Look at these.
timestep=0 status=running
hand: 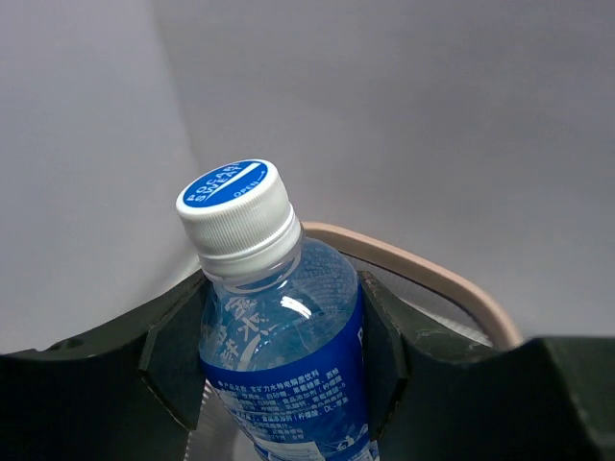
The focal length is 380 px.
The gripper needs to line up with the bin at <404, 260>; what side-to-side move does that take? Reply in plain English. Around 9.4 cm to the right.
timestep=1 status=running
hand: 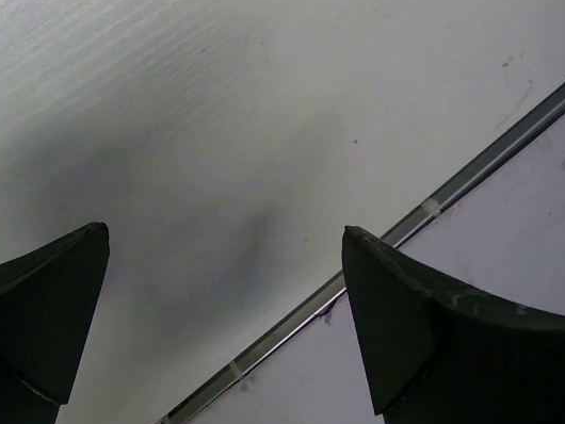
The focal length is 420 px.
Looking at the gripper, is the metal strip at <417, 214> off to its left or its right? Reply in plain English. It's right for the metal strip at <417, 214>.
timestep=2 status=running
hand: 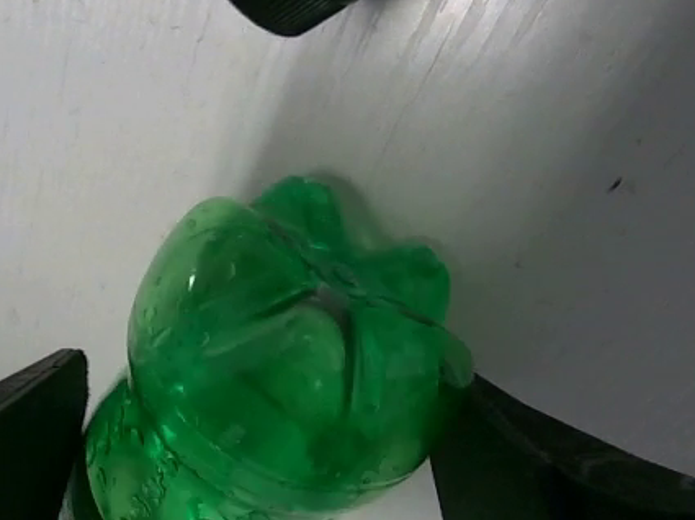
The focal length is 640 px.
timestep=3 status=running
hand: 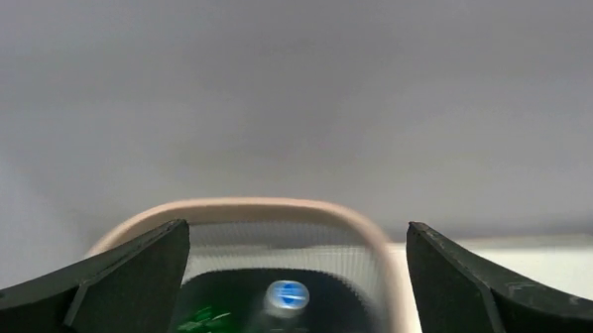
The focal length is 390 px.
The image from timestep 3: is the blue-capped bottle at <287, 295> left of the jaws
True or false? true
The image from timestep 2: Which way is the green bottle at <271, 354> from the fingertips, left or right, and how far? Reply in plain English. For the green bottle at <271, 354>: 0.5 cm to the right.
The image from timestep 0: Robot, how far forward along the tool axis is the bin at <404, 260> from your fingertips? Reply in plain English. About 10.7 cm along the axis.
